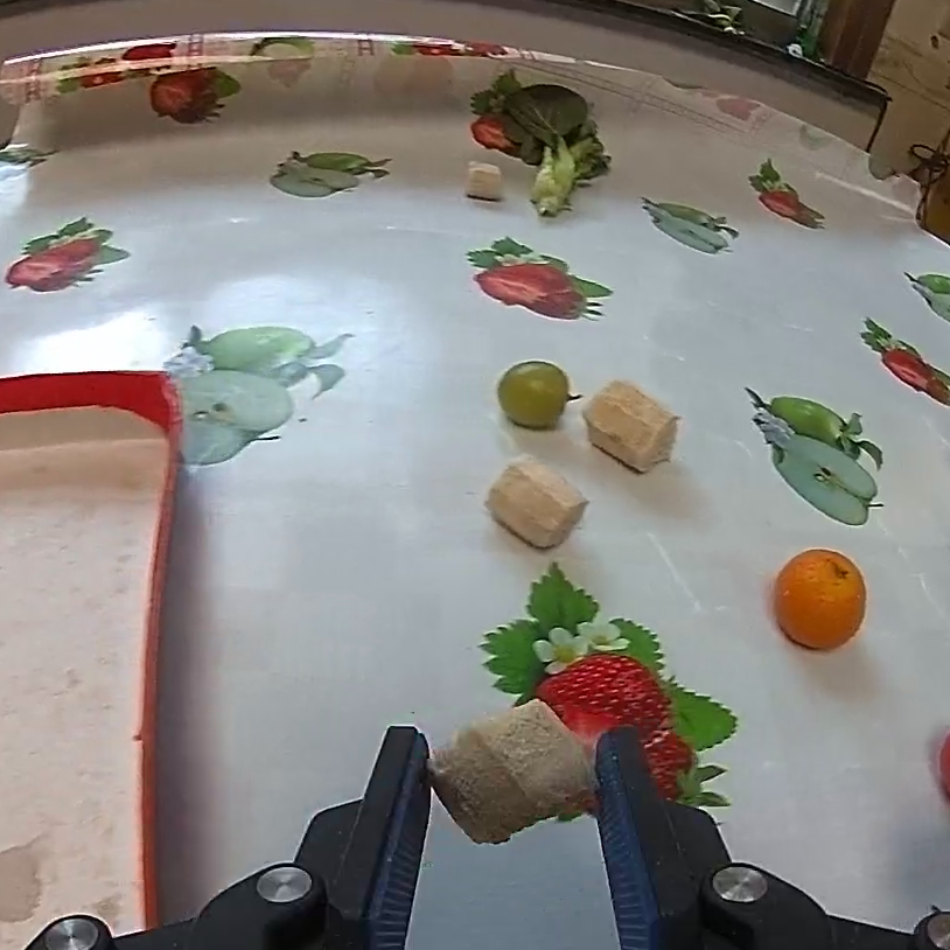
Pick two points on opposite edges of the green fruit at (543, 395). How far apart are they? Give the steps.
True size ≈ 2.9 cm
Opposite edges: (497, 395), (572, 395)
Size in pixels = 572 - 497 = 75 px
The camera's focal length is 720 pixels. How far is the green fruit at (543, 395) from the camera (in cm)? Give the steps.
Depth = focal length * true size / size in pixels = 720 * 2.9 / 75 = 27.8 cm
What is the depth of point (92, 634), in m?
0.186
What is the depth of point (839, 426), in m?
0.339
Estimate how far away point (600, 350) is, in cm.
33.2
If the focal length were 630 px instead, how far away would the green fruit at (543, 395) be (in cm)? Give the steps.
Depth = focal length * true size / size in pixels = 630 * 2.9 / 75 = 24.4 cm
